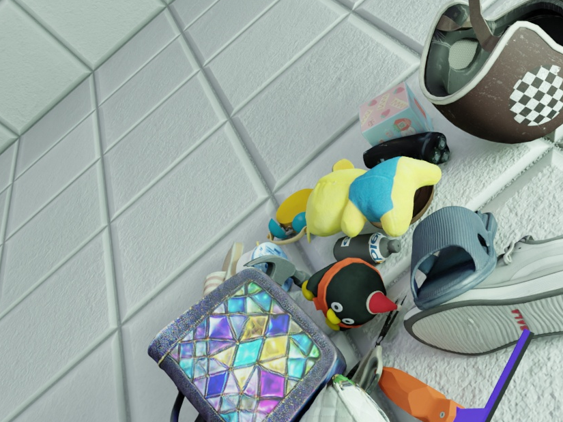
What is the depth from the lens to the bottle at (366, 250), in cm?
94.3
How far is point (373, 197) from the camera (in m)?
0.902
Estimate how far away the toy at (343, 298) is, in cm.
85.8
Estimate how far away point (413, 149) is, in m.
0.980
